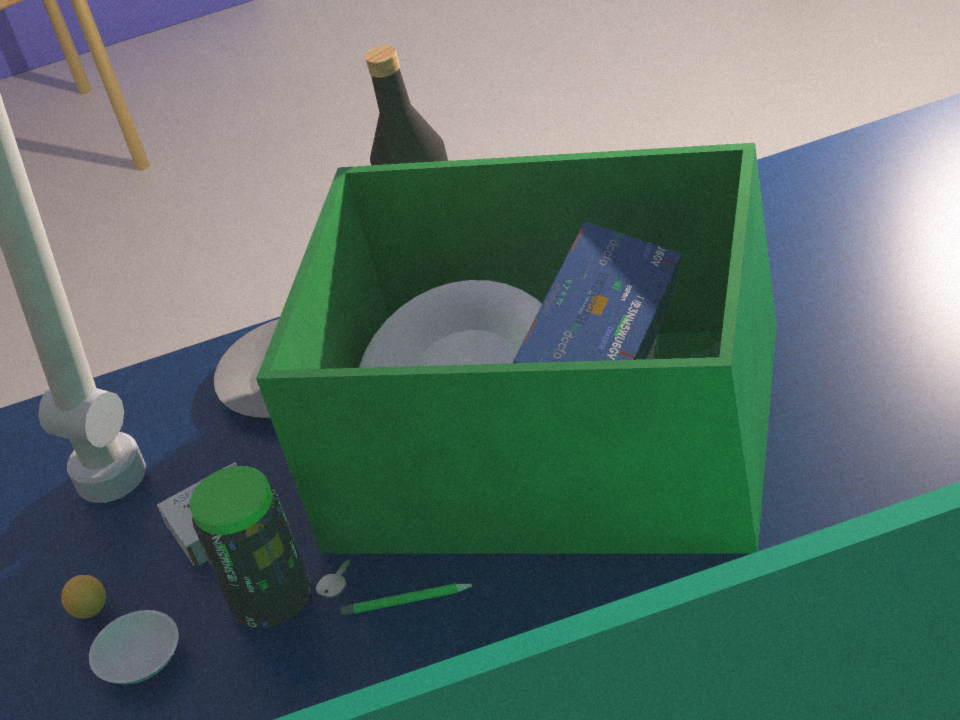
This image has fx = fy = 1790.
Prompt: depth of the jar at (250, 546)
A rough figure will do.
Response: about 1.5m

Prompt: How far away from the viewer does the pen at (403, 598) sit? A rough figure will do.
Response: about 1.6m

Prompt: How far off is pixel (515, 328) from whoever took this picture? A rough figure will do.
Response: about 1.7m

Prompt: For this image, determine the depth of the key at (333, 583). A rough figure will do.
Response: about 1.6m

Prompt: Which sits in front relative to the camera, pixel (769, 416) or pixel (34, 135)?
Response: pixel (769, 416)

Prompt: how far away is the bowl at (134, 647) from the camera in this shot
A rough figure will do.
Response: about 1.6m

Prompt: How far away does pixel (47, 94) sit from the point where this was shot? A rough figure will do.
Response: about 3.9m

Prompt: Guess how far pixel (358, 147) is from the lens. A rough figure will do.
Response: about 3.5m

